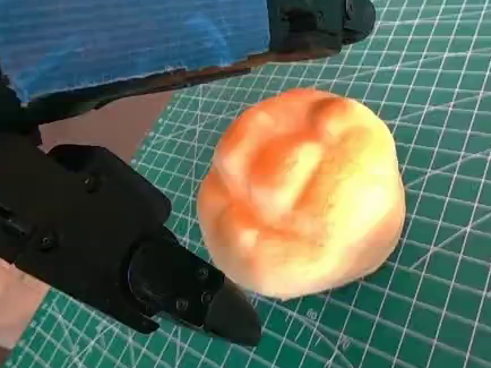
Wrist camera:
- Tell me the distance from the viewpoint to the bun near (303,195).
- approx. 14.1 centimetres
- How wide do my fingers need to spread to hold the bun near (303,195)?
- approx. 7.3 centimetres
